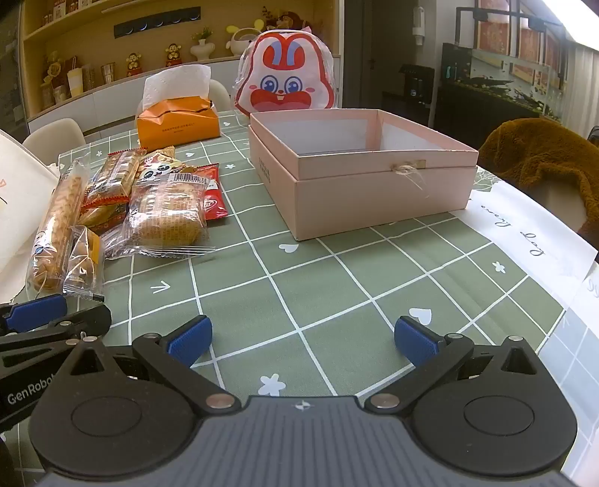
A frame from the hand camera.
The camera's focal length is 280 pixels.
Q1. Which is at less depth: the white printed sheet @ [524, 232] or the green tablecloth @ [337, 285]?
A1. The green tablecloth

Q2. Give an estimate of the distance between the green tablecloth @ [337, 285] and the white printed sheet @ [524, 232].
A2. 23.5 centimetres

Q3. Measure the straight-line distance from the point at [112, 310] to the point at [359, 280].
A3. 17.5 centimetres

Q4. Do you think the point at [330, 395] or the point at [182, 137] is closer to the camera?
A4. The point at [330, 395]

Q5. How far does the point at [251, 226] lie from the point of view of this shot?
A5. 24.1 centimetres

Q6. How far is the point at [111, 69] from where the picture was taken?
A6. 97.9 centimetres

